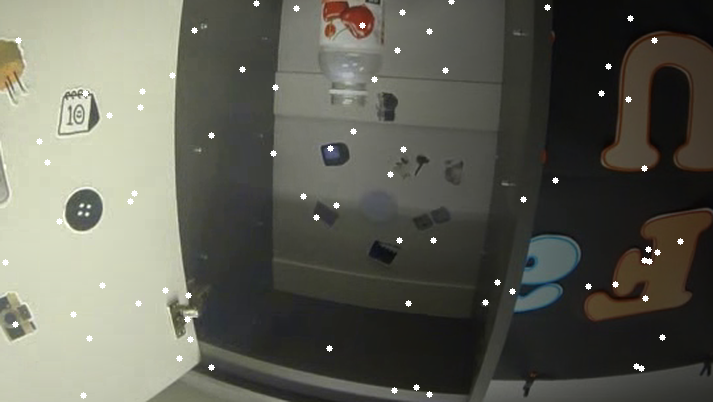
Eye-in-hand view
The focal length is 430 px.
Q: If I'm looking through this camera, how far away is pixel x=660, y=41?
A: About 0.623 m.
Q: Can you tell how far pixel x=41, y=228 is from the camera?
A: About 0.283 m.
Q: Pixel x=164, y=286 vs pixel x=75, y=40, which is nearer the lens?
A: Pixel x=75, y=40.
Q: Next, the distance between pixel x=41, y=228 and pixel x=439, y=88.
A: About 0.565 m.
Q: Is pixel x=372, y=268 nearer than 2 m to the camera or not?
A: Yes.
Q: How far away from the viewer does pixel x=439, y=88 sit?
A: About 0.616 m.
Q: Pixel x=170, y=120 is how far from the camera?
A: About 0.427 m.
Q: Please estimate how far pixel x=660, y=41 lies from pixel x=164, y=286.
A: About 0.959 m.
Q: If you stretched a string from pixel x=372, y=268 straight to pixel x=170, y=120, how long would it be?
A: About 0.467 m.
